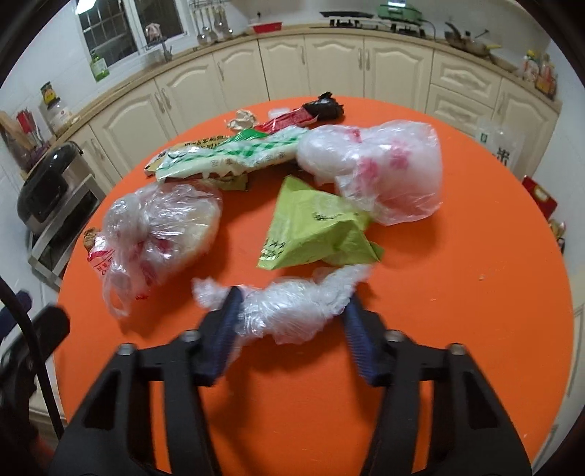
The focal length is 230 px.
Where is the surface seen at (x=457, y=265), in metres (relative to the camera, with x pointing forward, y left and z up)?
(0.121, -0.113, -0.019)

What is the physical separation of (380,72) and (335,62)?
0.295 metres

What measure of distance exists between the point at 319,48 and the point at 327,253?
1520 mm

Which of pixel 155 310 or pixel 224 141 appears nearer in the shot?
pixel 155 310

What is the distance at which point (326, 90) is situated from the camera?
4.221 feet

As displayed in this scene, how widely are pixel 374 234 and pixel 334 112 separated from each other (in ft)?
0.579

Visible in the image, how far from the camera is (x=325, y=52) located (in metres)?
1.050

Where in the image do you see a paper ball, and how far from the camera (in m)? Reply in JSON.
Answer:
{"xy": [243, 119], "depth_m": 0.233}

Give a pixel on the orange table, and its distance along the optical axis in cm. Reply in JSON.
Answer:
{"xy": [457, 293], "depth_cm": 11.1}

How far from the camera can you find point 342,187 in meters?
0.126

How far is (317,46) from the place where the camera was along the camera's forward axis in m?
1.038

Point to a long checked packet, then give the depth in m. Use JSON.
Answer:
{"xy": [234, 154], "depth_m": 0.159}

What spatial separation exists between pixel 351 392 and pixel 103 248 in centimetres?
16.6

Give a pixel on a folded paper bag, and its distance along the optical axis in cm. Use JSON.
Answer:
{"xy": [311, 227], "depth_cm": 11.7}

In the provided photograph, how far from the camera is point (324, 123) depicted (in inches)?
9.63

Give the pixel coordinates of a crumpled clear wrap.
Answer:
[293,308]

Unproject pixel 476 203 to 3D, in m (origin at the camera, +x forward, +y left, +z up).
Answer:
(0.148, -0.165, 0.030)

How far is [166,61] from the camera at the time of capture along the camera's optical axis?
1.061 m

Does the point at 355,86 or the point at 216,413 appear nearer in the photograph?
the point at 216,413

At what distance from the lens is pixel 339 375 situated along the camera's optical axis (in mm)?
98

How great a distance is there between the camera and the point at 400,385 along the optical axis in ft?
0.167

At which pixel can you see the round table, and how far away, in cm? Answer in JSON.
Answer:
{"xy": [457, 311], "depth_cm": 10.4}
